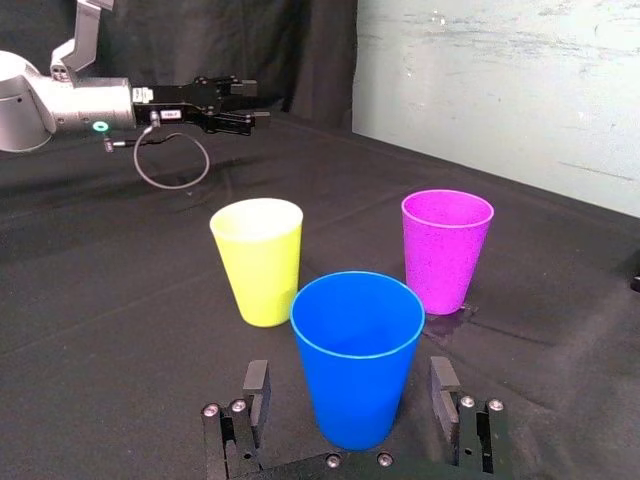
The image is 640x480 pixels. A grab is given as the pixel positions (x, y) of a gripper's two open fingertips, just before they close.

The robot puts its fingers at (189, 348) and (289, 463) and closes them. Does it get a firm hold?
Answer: No

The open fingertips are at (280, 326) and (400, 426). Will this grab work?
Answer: Yes

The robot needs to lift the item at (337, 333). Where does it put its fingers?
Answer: [[274, 347], [439, 354]]

